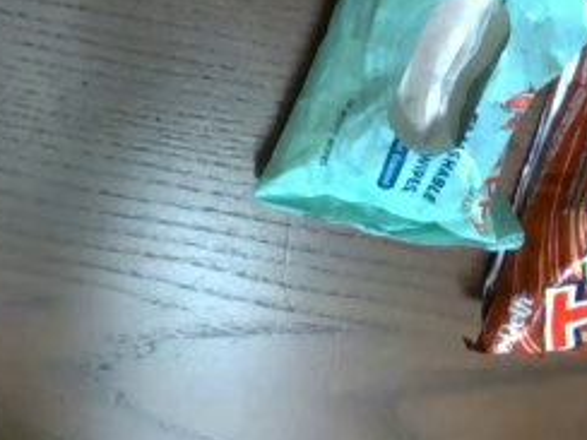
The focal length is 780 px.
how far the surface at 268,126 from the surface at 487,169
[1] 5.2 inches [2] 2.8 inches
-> 2
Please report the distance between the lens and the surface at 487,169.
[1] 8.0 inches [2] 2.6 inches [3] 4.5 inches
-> 1
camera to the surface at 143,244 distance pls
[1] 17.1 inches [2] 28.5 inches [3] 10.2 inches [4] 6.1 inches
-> 3
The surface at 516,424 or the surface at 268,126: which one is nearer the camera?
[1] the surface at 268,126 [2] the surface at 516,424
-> 1
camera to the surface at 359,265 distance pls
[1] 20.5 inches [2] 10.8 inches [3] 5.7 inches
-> 2
